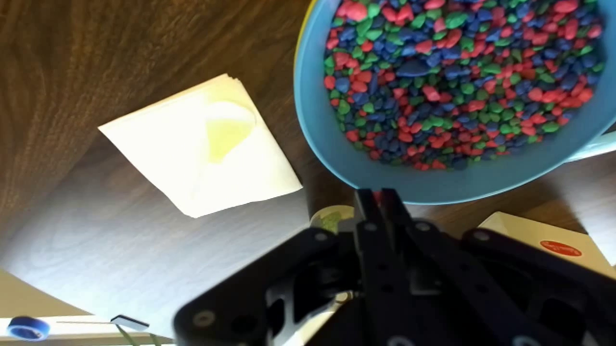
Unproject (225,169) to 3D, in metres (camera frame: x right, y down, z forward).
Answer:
(-0.076, -0.005, 0.315)

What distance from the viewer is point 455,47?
18.9 centimetres

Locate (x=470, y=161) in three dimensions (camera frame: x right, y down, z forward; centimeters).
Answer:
(10.9, -0.9, 24.0)

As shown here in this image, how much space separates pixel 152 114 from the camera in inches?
10.76

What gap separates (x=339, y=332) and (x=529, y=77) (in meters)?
0.194

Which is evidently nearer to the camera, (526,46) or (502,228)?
(526,46)

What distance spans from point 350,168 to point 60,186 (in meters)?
0.278

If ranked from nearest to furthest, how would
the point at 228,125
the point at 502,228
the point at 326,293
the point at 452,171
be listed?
the point at 326,293
the point at 452,171
the point at 228,125
the point at 502,228

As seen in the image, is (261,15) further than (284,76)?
No

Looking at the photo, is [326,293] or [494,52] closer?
[326,293]

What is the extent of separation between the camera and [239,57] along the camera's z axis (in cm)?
24.2

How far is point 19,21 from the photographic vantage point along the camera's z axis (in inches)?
8.80

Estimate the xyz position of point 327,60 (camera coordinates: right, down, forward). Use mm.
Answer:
(10, -64, 197)

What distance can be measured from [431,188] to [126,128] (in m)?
0.238

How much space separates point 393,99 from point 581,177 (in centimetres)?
23.3

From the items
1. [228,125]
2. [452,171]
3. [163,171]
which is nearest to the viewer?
[452,171]

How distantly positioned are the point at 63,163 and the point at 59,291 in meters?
0.258

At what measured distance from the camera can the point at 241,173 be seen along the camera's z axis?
12.54 inches

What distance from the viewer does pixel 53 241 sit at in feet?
1.280

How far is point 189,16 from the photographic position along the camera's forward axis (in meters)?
0.223

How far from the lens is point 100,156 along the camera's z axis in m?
0.304

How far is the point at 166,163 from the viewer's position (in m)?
0.309

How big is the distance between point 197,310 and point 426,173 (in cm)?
19.4
